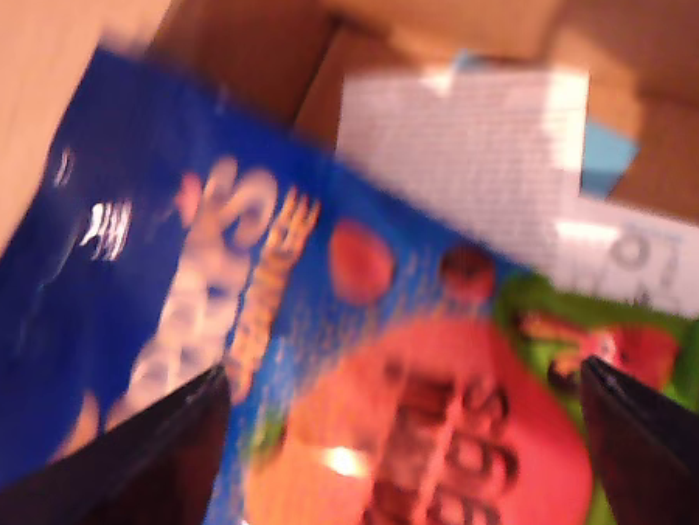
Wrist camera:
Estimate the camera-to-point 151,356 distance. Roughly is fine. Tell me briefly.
Around 0.15 m.
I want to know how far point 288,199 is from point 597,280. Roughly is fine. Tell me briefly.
Around 0.08 m, point to point.
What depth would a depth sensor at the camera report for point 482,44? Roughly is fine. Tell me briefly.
About 0.19 m.
